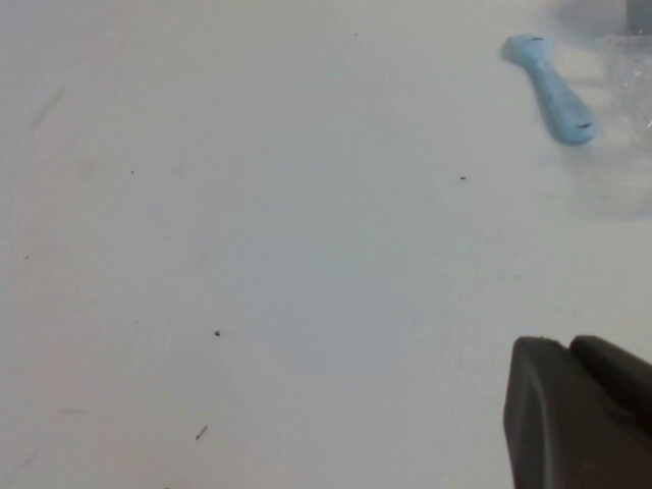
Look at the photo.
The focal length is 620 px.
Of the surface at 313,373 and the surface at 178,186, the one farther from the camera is the surface at 178,186.
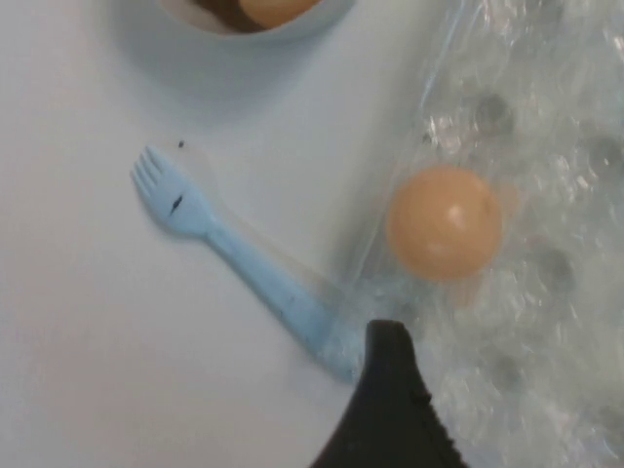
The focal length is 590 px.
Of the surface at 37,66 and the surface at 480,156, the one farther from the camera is the surface at 37,66.
